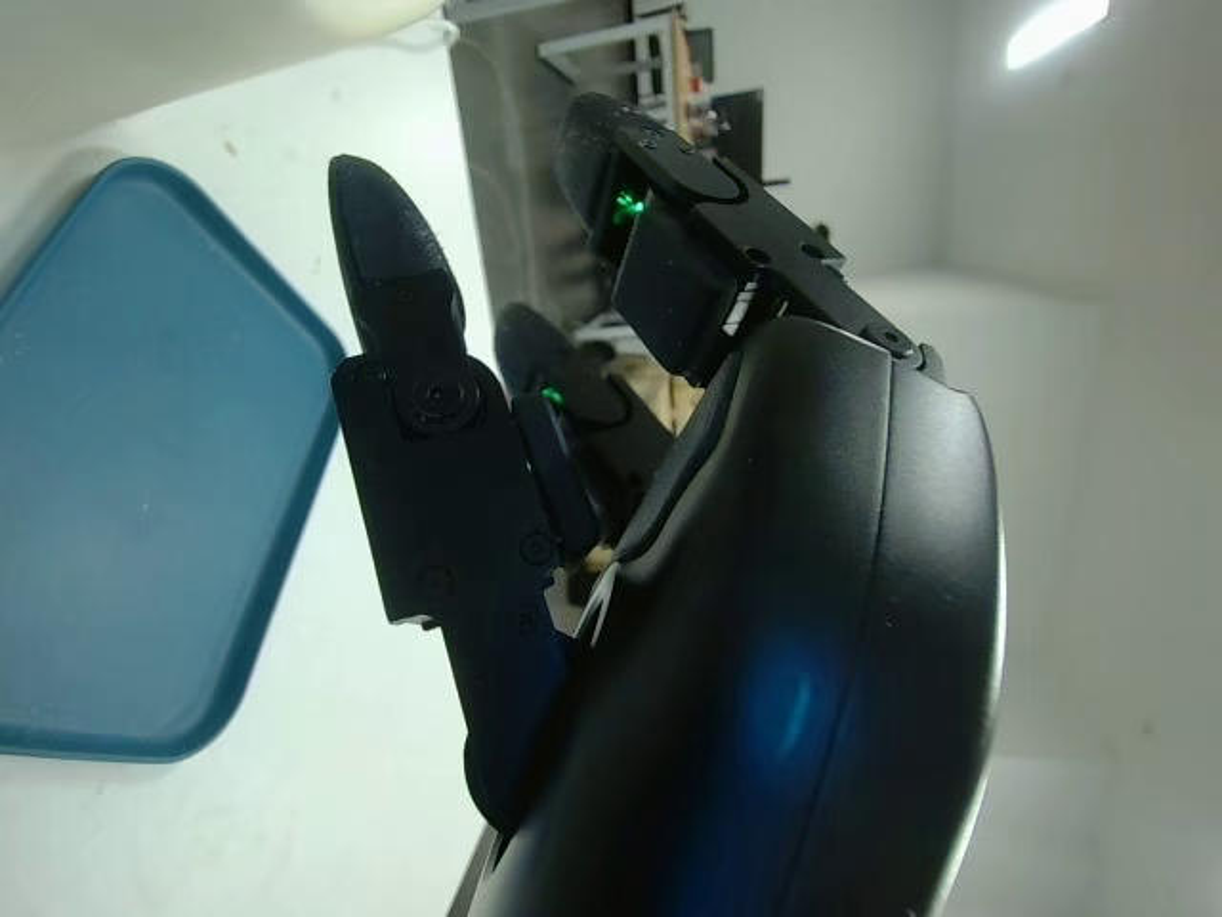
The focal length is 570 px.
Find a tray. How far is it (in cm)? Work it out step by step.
Position in the image: (136, 478)
Edge pixels: (171, 169), (171, 761)
Apparent span = 761 − 169 = 592 px
Physical span ≈ 26.2 cm
Distance = focal length × physical span ÷ apparent span = 570 × 26.2 ÷ 592 = 25.2 cm
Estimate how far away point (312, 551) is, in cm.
33.7
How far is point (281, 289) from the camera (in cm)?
31.0
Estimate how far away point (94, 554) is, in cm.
22.4
